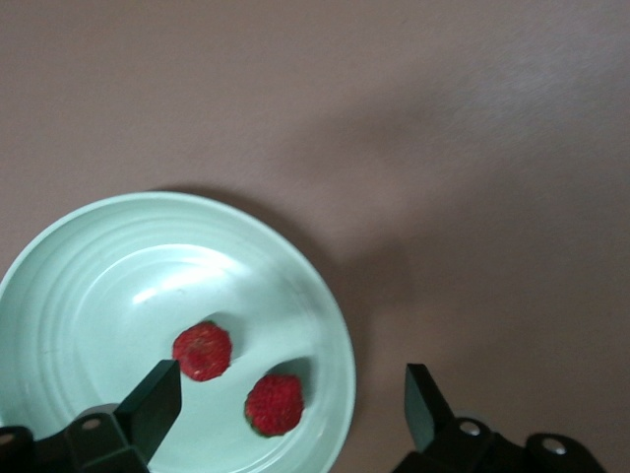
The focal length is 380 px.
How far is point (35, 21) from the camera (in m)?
0.202
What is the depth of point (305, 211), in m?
0.211
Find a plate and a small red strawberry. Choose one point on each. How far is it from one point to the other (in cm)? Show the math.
Plate: pixel (99, 296), depth ≈ 21.6 cm
Small red strawberry: pixel (202, 349), depth ≈ 19.7 cm
Gap in the image plane ≈ 6.9 cm
Depth gap = 21.6 − 19.7 = 1.9 cm
Total distance = √(gap in the image plane² + depth gap²) = √(6.9² + 1.9²) = 7.2 cm
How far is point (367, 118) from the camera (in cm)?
20.3
